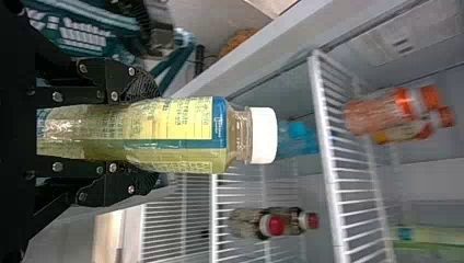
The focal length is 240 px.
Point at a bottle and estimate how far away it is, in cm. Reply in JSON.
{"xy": [174, 135], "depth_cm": 14.0}
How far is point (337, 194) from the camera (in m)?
0.343
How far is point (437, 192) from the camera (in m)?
0.512
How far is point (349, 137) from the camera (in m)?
0.472
